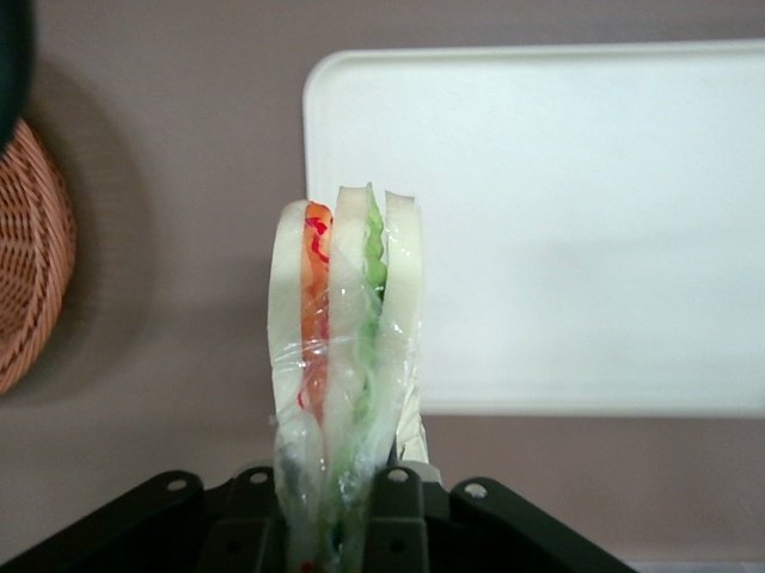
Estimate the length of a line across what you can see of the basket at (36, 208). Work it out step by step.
True span: about 14.6 cm
Opposite edges: (37, 137), (37, 356)
Span in pixels = 356 - 137 = 219 px
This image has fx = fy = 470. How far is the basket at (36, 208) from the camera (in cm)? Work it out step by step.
Depth = focal length * true span / span in pixels = 470 * 14.6 / 219 = 31.3 cm
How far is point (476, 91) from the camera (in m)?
0.323
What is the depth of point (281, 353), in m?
0.135
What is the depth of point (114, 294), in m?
0.367
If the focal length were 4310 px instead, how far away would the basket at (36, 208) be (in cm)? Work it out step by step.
Depth = focal length * true span / span in pixels = 4310 * 14.6 / 219 = 287.3 cm
